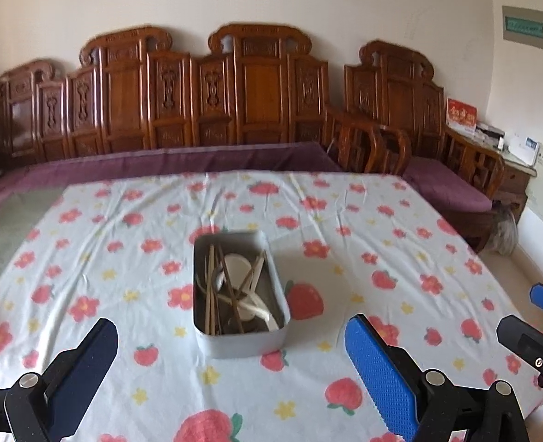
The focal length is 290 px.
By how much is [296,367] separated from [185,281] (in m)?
0.229

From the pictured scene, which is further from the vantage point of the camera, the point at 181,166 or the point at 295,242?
the point at 181,166

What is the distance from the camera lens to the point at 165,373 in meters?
0.303

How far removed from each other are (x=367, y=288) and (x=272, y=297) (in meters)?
0.169

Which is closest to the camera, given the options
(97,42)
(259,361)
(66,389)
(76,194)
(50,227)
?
(66,389)

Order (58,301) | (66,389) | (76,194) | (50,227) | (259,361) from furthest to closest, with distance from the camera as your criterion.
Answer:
1. (76,194)
2. (50,227)
3. (58,301)
4. (259,361)
5. (66,389)

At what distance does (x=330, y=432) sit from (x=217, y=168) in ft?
3.320

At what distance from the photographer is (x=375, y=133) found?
0.925 m

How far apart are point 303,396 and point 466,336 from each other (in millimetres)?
309

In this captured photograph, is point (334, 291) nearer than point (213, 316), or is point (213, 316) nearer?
point (213, 316)

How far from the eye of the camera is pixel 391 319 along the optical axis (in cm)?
40.8

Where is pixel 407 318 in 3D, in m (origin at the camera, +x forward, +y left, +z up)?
(0.409, -0.228, -0.153)

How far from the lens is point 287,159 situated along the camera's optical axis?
1232mm

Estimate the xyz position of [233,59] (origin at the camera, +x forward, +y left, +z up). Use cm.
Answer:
(125.1, 16.3, 81.2)

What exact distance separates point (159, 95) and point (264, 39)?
603 mm

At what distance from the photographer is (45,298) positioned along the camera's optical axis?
0.366 metres

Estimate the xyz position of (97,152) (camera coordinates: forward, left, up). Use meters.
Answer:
(1.283, 0.914, 0.382)

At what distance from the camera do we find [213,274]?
0.428m

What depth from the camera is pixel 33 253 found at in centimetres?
45.5

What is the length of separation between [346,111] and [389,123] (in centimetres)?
30.3

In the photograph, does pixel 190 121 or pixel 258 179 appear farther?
pixel 190 121

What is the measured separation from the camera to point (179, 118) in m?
1.304

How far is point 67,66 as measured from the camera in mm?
1108
